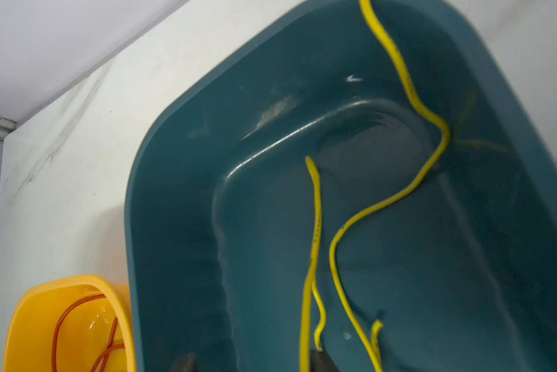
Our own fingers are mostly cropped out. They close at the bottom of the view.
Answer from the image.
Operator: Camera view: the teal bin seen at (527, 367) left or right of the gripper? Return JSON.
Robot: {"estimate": "right"}
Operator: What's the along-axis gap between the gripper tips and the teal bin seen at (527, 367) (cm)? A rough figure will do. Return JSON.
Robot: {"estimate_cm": 1}
